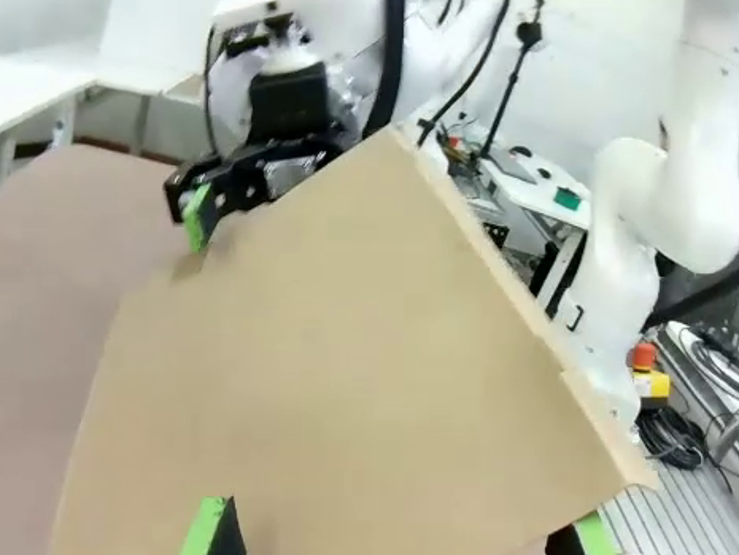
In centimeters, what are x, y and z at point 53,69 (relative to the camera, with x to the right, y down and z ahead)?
(-67.0, -46.1, 105.4)

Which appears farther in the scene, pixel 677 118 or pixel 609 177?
pixel 609 177

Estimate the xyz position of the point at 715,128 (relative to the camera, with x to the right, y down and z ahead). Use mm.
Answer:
(362, -163, 517)

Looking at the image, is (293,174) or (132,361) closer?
(132,361)

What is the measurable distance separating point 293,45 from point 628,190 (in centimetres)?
45.6

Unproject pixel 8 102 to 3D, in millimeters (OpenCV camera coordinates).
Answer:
(-601, -308, 809)

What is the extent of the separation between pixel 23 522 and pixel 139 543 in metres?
0.156

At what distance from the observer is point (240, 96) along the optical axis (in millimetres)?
389

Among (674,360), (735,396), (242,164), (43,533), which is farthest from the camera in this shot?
(674,360)

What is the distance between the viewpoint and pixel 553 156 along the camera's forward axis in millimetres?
3295

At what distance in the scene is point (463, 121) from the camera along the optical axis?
99.36 inches

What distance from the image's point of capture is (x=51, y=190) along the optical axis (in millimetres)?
572

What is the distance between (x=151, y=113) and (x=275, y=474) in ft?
8.364

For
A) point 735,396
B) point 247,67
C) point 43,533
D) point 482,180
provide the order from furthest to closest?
point 482,180
point 735,396
point 247,67
point 43,533

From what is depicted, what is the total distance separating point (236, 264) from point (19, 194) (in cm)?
42.0

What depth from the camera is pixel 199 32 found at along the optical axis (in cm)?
171.9

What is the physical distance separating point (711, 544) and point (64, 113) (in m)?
1.698

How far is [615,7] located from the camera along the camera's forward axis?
9.452 ft

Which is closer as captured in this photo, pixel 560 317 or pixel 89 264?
pixel 89 264

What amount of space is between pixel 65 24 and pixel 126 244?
240.2cm

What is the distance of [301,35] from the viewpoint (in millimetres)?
378

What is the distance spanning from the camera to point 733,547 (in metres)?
0.619

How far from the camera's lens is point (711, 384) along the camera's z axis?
0.855m
